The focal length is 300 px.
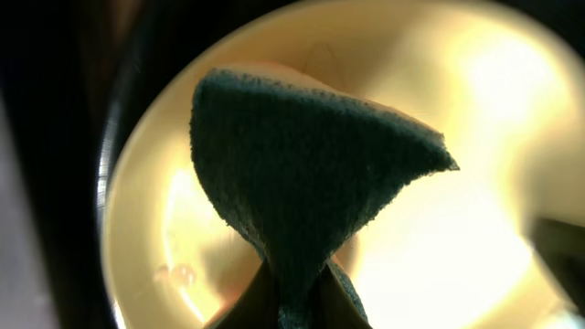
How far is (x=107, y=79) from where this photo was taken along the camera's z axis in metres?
0.096

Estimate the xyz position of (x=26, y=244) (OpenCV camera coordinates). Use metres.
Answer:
(-0.106, 0.032, 0.116)

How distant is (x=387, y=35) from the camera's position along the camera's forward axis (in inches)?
3.86

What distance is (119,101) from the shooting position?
0.098 metres

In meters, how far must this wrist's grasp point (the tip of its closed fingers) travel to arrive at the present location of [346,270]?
0.046

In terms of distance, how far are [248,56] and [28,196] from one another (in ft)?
0.318

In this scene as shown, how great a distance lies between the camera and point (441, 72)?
0.339 ft

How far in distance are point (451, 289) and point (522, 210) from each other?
48 mm

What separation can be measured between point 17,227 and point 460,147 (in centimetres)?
17.3

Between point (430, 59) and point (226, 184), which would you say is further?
point (430, 59)

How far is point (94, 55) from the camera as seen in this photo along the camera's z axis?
93 millimetres

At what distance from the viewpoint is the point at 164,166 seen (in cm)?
10.0

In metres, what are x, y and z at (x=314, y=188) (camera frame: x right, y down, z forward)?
(0.005, 0.006, 0.069)

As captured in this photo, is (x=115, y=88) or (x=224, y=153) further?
(x=115, y=88)

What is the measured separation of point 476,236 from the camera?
130 millimetres

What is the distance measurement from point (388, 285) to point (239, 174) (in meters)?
0.101

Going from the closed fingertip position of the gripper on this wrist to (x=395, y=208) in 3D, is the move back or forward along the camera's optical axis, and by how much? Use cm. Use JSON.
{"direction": "forward", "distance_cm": 2.7}

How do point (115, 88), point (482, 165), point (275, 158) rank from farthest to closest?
point (482, 165) > point (115, 88) > point (275, 158)

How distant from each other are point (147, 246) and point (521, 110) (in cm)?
14.8

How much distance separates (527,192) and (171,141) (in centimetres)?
14.2

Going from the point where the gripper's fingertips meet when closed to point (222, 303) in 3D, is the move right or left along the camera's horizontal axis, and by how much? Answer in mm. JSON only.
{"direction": "left", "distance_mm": 30}

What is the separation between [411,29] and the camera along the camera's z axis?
3.85 inches

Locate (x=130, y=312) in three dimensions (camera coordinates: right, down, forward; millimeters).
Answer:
(-61, 55, 110)

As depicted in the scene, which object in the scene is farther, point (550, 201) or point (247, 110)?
point (550, 201)

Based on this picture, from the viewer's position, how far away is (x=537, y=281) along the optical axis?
13.7 centimetres

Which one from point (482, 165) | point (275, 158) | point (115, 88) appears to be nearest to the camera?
point (275, 158)

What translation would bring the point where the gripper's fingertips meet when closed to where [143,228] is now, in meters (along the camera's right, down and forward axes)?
(-0.052, -0.011, 0.009)
